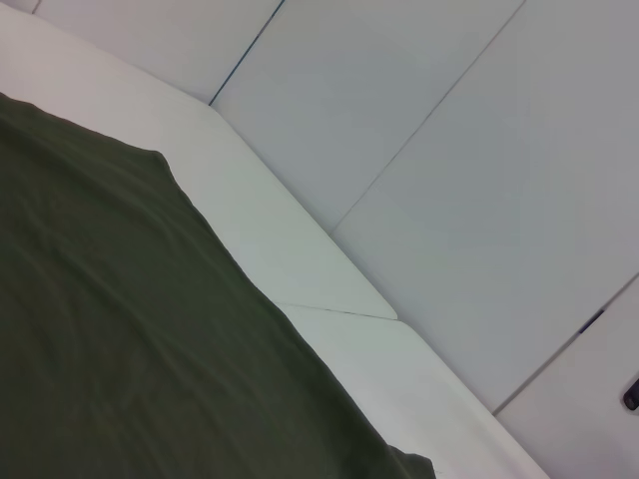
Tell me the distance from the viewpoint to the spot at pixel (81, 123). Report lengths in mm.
672 mm.
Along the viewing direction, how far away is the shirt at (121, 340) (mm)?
408 mm.
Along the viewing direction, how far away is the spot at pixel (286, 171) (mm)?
1084 mm.
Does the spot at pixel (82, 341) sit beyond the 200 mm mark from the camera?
Yep.
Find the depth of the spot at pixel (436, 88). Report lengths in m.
0.938 m.
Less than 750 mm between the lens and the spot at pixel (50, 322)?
Yep.
